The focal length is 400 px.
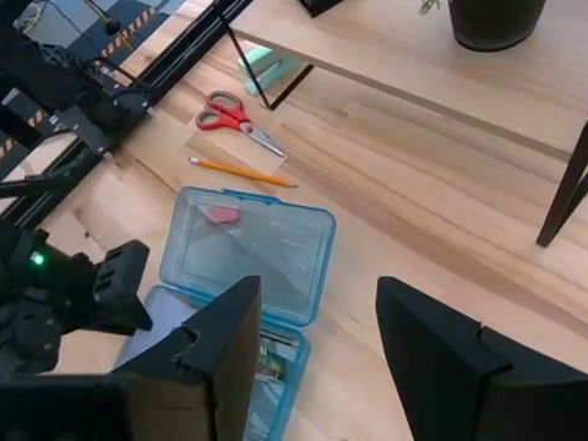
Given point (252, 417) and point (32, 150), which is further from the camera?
point (32, 150)

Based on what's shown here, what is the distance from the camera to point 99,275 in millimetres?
330

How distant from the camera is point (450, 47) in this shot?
1.163 feet

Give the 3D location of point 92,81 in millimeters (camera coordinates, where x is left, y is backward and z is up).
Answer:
(318, -618, 220)

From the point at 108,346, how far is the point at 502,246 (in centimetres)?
48.0

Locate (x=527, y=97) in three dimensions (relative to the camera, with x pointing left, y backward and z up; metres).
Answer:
(-0.179, -0.307, 0.095)

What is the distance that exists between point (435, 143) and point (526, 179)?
0.108 metres

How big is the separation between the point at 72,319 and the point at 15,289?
0.219 ft

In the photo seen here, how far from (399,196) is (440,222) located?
5.6cm

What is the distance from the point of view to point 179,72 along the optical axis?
71.6cm

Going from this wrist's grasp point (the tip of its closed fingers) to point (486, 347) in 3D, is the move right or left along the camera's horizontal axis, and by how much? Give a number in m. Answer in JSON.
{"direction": "right", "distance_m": 0.024}

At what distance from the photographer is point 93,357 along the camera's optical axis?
501 millimetres

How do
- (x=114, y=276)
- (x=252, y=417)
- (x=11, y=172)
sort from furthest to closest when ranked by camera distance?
(x=11, y=172), (x=252, y=417), (x=114, y=276)

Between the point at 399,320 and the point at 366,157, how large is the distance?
1.436 ft

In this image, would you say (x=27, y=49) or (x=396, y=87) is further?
(x=27, y=49)

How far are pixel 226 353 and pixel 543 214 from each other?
434mm

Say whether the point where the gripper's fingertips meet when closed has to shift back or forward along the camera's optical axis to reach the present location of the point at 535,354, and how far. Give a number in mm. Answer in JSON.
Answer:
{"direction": "back", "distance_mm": 44}

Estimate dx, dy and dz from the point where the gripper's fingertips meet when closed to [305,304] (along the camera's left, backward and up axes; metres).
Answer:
(-0.004, -0.307, -0.069)

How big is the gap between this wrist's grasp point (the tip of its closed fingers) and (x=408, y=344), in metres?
0.029

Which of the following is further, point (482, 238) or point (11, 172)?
point (11, 172)

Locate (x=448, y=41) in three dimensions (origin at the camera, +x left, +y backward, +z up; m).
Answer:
(-0.139, -0.359, 0.161)

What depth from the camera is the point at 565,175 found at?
29.1cm

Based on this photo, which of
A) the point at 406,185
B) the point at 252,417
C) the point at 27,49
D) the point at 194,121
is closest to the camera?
the point at 252,417

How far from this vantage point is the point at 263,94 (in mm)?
578

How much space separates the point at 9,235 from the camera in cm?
30.1

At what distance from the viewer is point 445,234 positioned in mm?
431

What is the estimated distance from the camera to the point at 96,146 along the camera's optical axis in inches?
26.19
